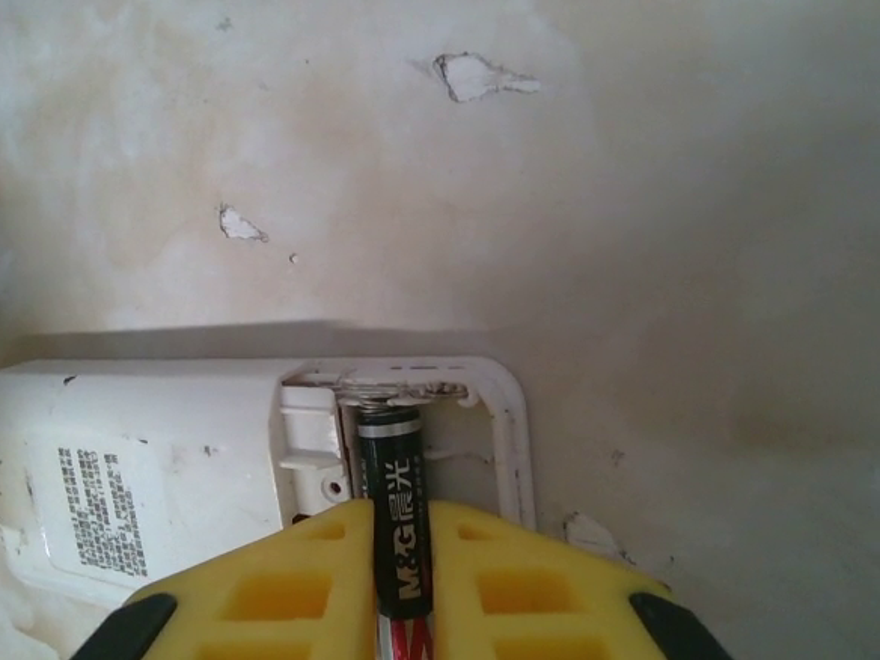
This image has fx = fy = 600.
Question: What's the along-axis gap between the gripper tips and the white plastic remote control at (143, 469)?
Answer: 1.6 cm

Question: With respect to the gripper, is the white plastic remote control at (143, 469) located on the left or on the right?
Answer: left

